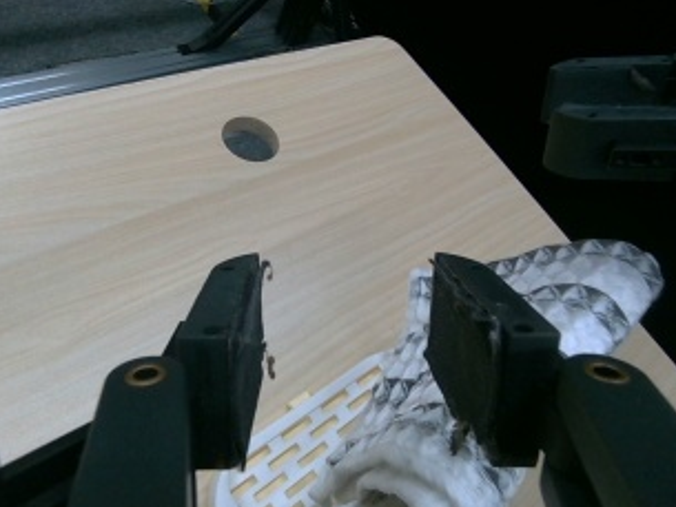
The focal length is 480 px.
Query: Is the distance from the camera to the cloth at (550, 282) greater than the distance to the spot at (107, 333)?
1) No
2) Yes
Result: 1
Query: Am I right that the spot at (105, 38) is closer to the camera than the spot at (654, 98), or not?
1) Yes
2) No
Result: 2
Query: The spot at (14, 89) vs the spot at (105, 306): is the first one farther from the camera?
1) No
2) Yes
Result: 2
Query: camera distance: the spot at (428, 218) less than the spot at (654, 494)?
1) Yes
2) No
Result: 2
Query: how far is the cloth at (550, 282) from the spot at (105, 38) in real life
1) 135 cm
2) 76 cm
Result: 1
Query: Estimate, in the real 3D scene, the distance from the spot at (107, 333) to the spot at (428, 218).
1) 86 cm
2) 49 cm
3) 28 cm
4) 16 cm
Result: 3
